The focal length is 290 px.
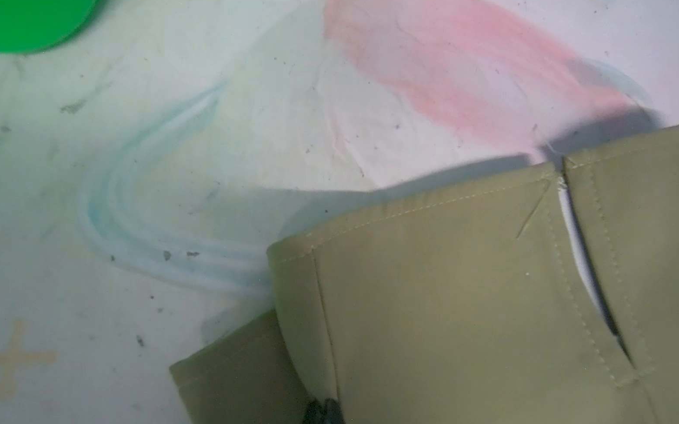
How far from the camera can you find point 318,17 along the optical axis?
137mm

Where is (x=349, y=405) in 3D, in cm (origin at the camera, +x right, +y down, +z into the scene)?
(0.4, 6.5, 10.0)

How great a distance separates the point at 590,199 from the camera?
140mm

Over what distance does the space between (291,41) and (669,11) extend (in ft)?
0.731

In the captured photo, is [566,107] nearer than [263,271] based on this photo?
No

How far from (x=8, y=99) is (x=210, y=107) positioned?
69 millimetres

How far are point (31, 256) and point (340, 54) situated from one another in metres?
0.138

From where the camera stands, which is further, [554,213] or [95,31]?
[554,213]

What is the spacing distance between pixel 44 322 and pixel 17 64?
89 mm

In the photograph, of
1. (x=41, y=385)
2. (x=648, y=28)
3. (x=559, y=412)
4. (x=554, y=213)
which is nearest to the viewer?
(x=41, y=385)

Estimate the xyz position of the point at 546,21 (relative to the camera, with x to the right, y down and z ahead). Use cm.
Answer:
(10.8, -9.3, 16.6)

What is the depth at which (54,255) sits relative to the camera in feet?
0.309

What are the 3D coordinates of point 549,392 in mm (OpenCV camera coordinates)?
(81, 65, 112)

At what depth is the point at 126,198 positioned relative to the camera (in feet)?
0.338

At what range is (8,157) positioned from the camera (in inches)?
3.85

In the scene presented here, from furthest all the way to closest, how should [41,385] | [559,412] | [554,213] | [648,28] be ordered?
[648,28], [554,213], [559,412], [41,385]

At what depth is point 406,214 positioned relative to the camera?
12.2cm

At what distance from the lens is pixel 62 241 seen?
9.6 centimetres

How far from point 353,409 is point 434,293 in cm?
5.1

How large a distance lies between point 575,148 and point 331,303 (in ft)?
0.452

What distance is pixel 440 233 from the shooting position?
0.122 metres

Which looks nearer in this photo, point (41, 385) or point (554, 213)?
point (41, 385)

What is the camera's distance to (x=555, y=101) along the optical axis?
0.155m
